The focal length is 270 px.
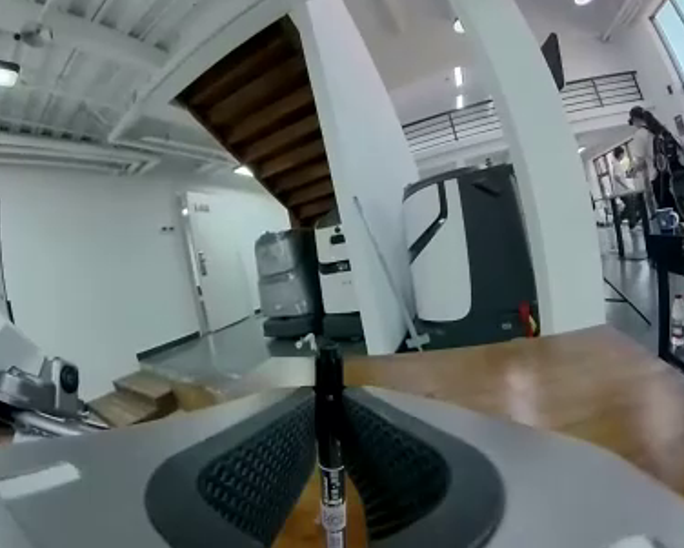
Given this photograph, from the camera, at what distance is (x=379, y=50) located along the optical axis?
4.45 m

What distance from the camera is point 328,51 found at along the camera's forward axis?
1326 mm

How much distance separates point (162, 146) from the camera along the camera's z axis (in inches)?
95.19

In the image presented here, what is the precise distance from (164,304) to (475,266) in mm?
3238

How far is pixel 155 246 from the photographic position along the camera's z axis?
290.4 centimetres

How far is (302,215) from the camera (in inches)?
131.83

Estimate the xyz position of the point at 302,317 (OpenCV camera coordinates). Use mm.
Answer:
(-356, 404, 2500)

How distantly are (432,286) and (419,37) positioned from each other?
554.4cm

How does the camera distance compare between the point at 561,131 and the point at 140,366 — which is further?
the point at 140,366

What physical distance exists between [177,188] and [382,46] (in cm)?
470.1

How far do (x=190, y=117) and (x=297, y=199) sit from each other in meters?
1.47

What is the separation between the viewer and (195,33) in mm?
1331

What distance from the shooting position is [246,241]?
4171mm

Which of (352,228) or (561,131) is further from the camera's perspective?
(352,228)

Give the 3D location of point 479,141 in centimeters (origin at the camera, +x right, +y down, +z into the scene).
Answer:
(309.3, -289.1, 534.6)

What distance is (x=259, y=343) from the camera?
8.835 feet

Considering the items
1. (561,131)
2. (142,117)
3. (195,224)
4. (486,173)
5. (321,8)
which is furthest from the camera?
(195,224)
